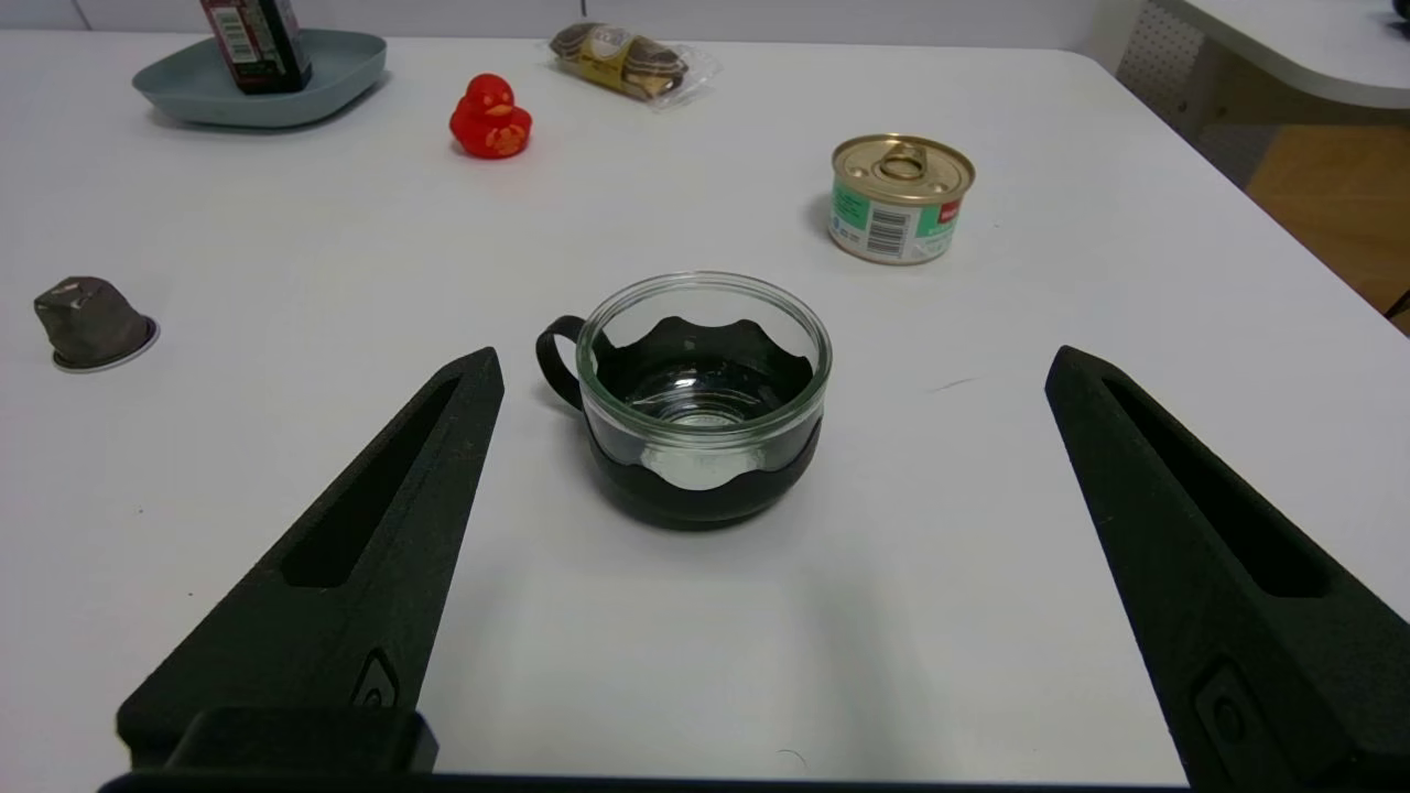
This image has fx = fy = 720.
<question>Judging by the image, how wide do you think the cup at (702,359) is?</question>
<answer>about 78 millimetres</answer>
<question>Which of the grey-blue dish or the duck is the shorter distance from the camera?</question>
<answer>the duck</answer>
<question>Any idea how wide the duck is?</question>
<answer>about 42 millimetres</answer>
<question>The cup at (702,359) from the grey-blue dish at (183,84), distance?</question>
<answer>about 447 millimetres</answer>
